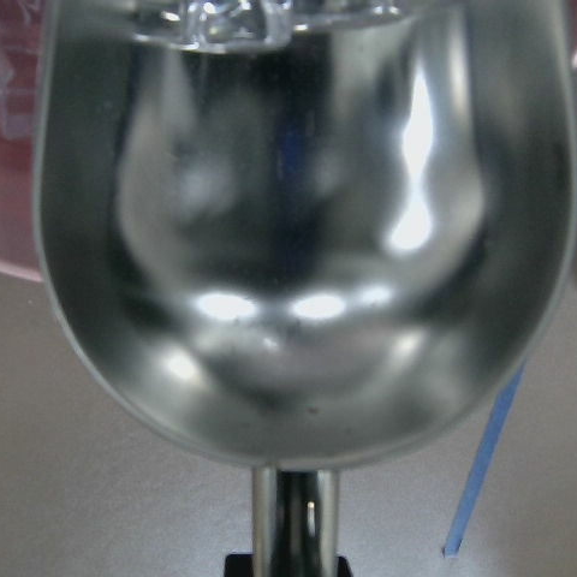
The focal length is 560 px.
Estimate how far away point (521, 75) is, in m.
0.104
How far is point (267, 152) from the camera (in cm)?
11.5
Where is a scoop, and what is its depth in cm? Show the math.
Location: (305, 239)
Edges: (48, 288), (558, 288)
Size in pixels = 558 − 48 = 510 px
Real size ≈ 9.6 cm
Distance = focal length × real size ÷ size in pixels = 560 × 9.6 ÷ 510 = 10.5 cm
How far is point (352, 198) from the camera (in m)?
0.114
